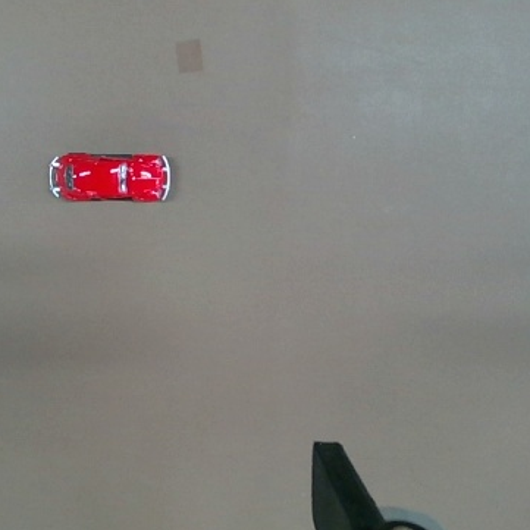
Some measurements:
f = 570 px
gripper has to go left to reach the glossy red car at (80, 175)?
Yep
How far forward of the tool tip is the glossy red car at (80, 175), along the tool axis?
Close to 15.4 in.
